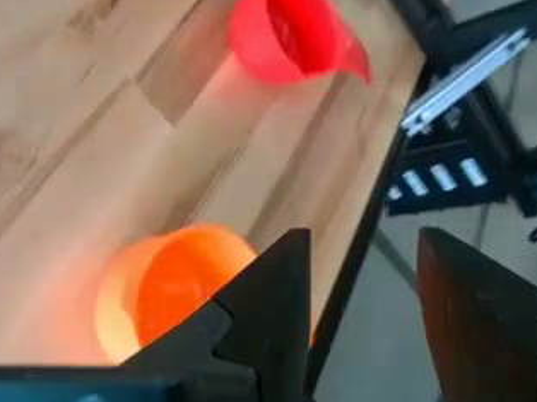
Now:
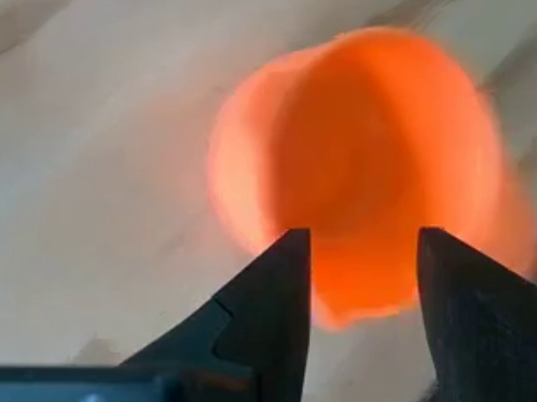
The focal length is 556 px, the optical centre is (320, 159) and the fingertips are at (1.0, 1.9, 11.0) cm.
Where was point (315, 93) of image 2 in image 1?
[151, 268]
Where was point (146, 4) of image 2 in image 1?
[31, 246]
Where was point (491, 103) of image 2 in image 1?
[256, 248]
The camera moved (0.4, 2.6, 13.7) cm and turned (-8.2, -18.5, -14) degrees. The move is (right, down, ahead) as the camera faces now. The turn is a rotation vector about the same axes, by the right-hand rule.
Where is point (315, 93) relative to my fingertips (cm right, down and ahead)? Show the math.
Match in image 1: (151, 268)
Lens distortion: small
Without the rotation = (151, 268) rotated by (8.2, 18.5, 14) degrees = (325, 164)
Shift in y = 164 − 93 = 71 px
Pixels from centre = 164 − 159 = 5 px
Depth = (focal length × move down − pixels from centre × move ahead) ÷ shift = (556 × 2.6 − 5 × 13.7) ÷ 71 = (1445.6 − 68.5) ÷ 71 = 1377.1 ÷ 71 = 19.4 cm
Right of the camera = (x − centre x) × depth ÷ focal length = (315 − 320) × 19.4 ÷ 556 = -0.2 cm
Down from the camera = (y − centre y) × depth ÷ focal length = (93 − 159) × 19.4 ÷ 556 = -2.3 cm
From the fingertips = (right, down, depth) − fingertips = (-0.2, -2.3, 19.4) − (1.0, 1.9, 11.0) = (-1.2, -4.2, 8.4) cm
Between the fingers? no
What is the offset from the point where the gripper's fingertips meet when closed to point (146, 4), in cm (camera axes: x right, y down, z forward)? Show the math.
Match in image 1: (31, 246)
Lens distortion: small
Without the rotation = (31, 246) rotated by (8.2, 18.5, 14) degrees = (230, 117)
Shift in y = 117 − 4 = 113 px
Pixels from centre = 117 − 159 = -42 px
Depth = (focal length × move down − pixels from centre × move ahead) ÷ shift = (556 × 2.6 − (-42) × 13.7) ÷ 113 = (1445.6 − (-575.4)) ÷ 113 = 2021 ÷ 113 = 17.9 cm
Right of the camera = (x − centre x) × depth ÷ focal length = (146 − 320) × 17.9 ÷ 556 = -5.6 cm
Down from the camera = (y − centre y) × depth ÷ focal length = (4 − 159) × 17.9 ÷ 556 = -5.0 cm
From the fingertips = (right, down, depth) − fingertips = (-5.6, -5.0, 17.9) − (1.0, 1.9, 11.0) = (-6.6, -6.9, 6.9) cm
Between the fingers? no
